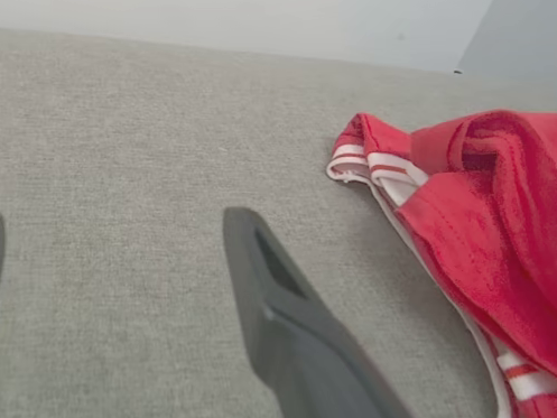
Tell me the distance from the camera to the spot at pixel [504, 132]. Relative to the camera, the spot at pixel [504, 132] sits at a depth of 247 mm.
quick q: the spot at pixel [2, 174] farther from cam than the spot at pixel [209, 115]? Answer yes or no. no
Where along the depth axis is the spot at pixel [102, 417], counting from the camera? Along the camera's viewing axis, the spot at pixel [102, 417] is 178 mm out.
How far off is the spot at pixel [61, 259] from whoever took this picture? The spot at pixel [61, 259] is at a depth of 212 mm.
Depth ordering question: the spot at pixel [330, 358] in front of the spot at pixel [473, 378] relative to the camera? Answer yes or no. yes
